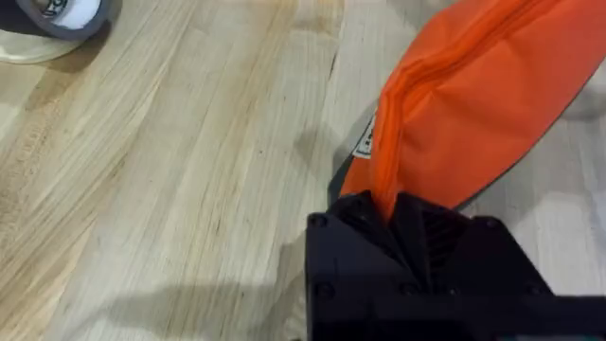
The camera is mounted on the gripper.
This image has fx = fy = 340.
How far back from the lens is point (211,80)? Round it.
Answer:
0.29 metres or so.
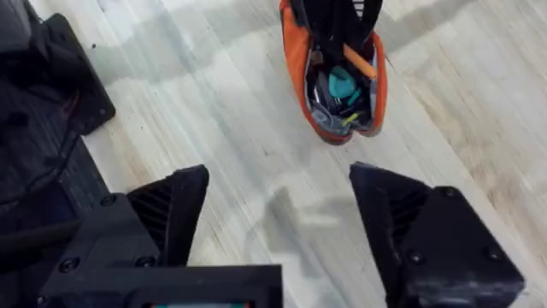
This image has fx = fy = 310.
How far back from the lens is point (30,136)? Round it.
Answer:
1.55 metres or so.
